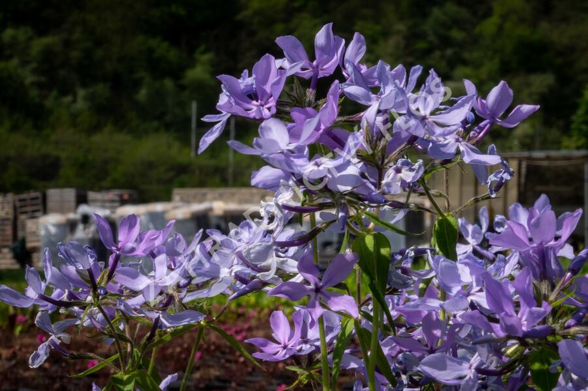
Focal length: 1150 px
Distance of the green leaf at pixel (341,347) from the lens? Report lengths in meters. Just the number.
0.38
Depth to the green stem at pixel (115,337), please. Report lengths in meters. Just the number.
0.40
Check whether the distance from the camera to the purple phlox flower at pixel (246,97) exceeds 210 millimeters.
Yes.
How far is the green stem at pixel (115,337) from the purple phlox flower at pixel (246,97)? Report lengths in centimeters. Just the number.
10
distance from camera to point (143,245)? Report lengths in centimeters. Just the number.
41
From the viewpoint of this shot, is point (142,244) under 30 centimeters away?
No.
